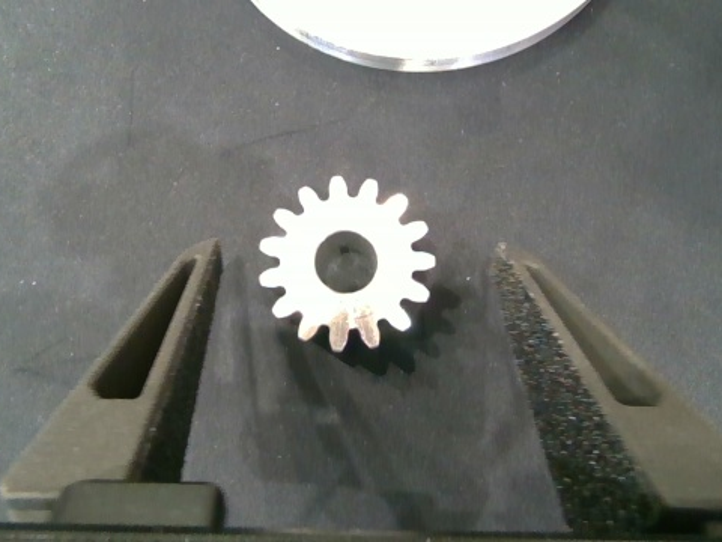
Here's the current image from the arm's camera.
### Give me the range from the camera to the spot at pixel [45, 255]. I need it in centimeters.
13.8 cm.

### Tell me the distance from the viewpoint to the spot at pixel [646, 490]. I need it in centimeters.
6.9 cm.

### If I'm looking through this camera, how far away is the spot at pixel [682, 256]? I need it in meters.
0.149 m.

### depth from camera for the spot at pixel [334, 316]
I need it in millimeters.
115 mm.

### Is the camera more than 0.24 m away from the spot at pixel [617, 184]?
No.

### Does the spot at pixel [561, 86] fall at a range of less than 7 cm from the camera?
No.

